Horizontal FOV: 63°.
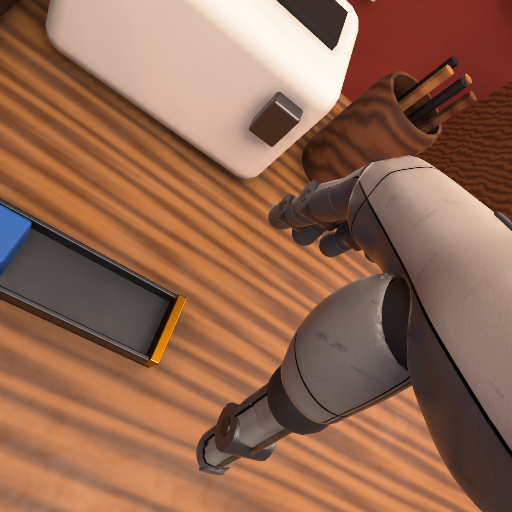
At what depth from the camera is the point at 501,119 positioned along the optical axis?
1.421 metres

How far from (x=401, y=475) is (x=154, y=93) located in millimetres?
651

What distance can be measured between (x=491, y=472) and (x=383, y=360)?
0.031 m

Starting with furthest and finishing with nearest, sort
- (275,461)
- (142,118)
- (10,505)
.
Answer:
(142,118) > (275,461) > (10,505)

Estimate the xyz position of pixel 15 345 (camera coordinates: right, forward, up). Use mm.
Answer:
(-238, 408, -88)

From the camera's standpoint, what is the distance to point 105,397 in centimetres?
43.7

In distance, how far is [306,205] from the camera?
17.6 centimetres

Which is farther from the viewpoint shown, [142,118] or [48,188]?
[142,118]

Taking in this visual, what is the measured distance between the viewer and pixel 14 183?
1.507 feet

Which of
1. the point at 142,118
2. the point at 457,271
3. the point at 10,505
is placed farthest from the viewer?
the point at 142,118

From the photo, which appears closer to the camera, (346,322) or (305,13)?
(346,322)

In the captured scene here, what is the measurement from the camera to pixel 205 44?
46.0 centimetres

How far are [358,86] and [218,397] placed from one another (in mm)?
2067

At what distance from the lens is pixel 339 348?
0.100 metres

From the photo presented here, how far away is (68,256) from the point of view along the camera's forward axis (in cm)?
45.7

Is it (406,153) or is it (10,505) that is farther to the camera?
(406,153)

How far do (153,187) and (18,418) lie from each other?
30.8 centimetres

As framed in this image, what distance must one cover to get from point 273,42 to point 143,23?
14.7cm

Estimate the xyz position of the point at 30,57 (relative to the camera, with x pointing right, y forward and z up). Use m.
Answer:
(-0.284, 0.521, 0.250)

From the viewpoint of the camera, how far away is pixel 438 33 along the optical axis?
6.119ft

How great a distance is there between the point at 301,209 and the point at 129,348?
0.326m

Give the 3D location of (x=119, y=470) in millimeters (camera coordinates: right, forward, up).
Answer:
(-139, 421, -218)

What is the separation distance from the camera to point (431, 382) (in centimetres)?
7.9
